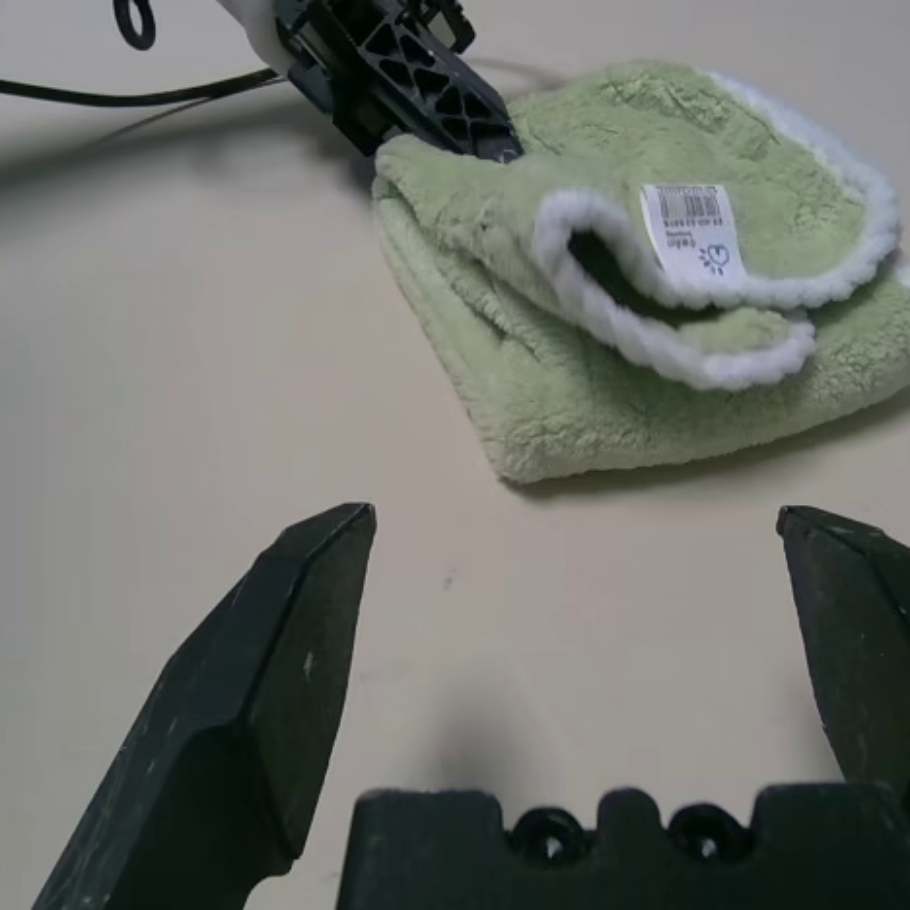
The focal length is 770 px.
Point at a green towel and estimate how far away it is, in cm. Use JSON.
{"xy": [595, 354], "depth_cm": 19.1}
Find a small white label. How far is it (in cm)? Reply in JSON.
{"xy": [691, 224], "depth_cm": 20.0}
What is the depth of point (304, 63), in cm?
28.7
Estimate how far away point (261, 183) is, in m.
0.304
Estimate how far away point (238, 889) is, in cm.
8.0
